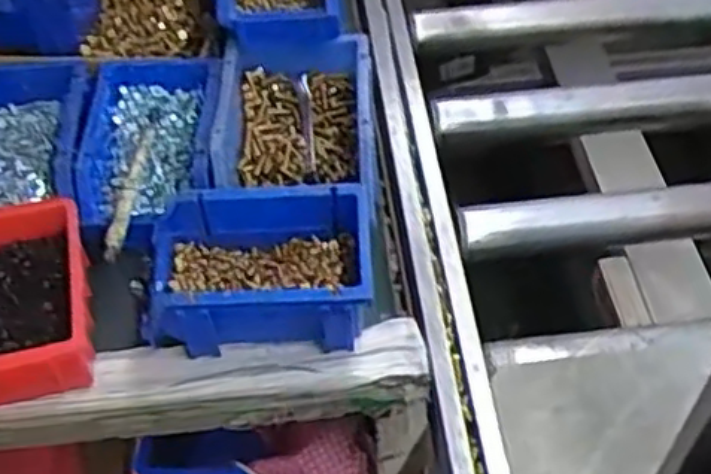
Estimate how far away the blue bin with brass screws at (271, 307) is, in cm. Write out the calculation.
Edge pixels: (152, 270), (373, 270)
True size ≈ 16.0 cm
Apparent size = 373 - 152 = 221 px
Focal length ≈ 890 px
Depth = focal length × true size / apparent size = 890 × 16.0 / 221 = 64.4 cm
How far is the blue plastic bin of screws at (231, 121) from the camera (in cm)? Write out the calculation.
Edge pixels: (368, 45), (369, 199)
True size ≈ 12.4 cm
Apparent size = √((369 - 368)² + (199 - 45)²) = 154 px
Depth = focal length × true size / apparent size = 890 × 12.4 / 154 = 71.7 cm
